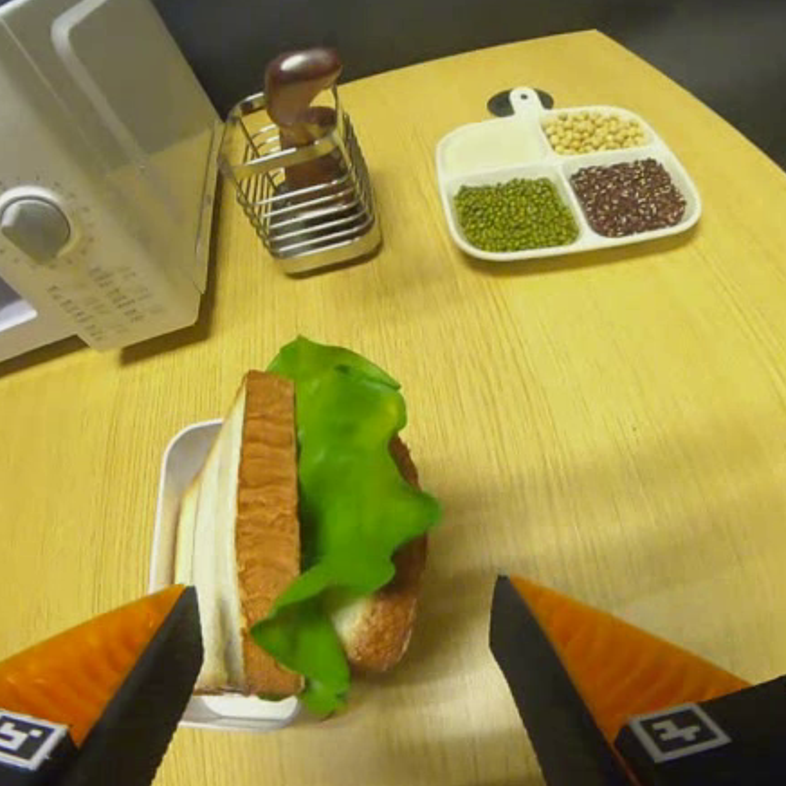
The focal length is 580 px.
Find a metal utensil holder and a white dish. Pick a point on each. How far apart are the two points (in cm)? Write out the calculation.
Metal utensil holder: at (316, 228), depth ≈ 34.5 cm
White dish: at (493, 152), depth ≈ 37.0 cm
Difference in the image plane ≈ 14.1 cm
Depth difference = 37.0 − 34.5 = 2.5 cm
Total distance = √(difference in the image plane² + depth difference²) = √(14.1² + 2.5²) = 14.3 cm
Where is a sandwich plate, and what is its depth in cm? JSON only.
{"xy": [181, 453], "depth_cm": 26.7}
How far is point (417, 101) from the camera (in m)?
0.470
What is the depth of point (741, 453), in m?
0.210
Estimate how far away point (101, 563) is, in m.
0.281
